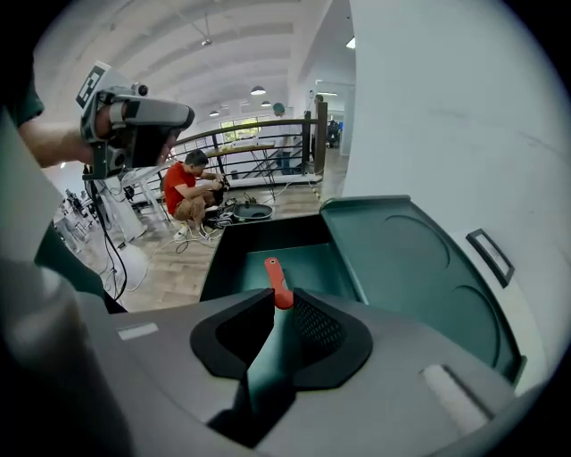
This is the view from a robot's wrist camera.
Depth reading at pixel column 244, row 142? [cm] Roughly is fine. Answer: 142 centimetres.
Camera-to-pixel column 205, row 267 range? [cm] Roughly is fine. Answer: 109 centimetres.
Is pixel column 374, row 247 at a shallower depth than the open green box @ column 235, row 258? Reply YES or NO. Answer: YES.
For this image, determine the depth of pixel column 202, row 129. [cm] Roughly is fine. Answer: 241 centimetres.
